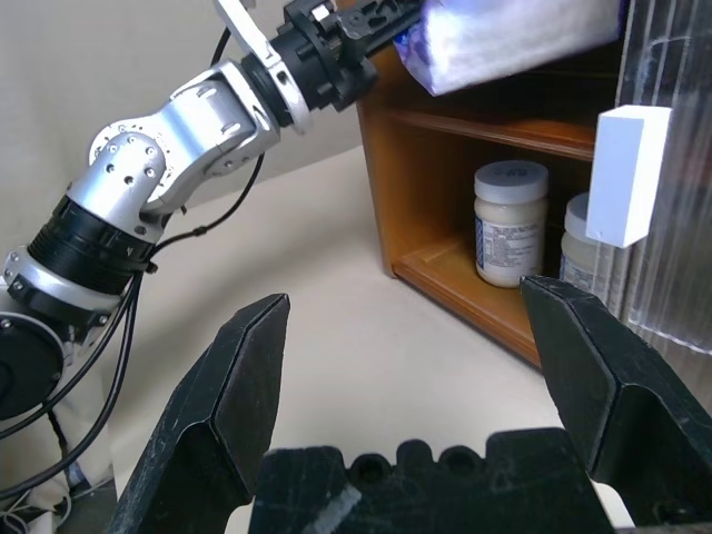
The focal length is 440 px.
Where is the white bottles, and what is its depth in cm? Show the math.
Location: (511, 223)
Edges: (511, 160), (511, 287)
Size in the image = 287 - 160 = 127 px
True size ≈ 10.2 cm
Depth = focal length × true size / size in the image = 440 × 10.2 / 127 = 35.3 cm
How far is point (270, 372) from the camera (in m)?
0.09
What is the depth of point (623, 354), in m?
0.07
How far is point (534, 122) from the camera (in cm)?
24.0
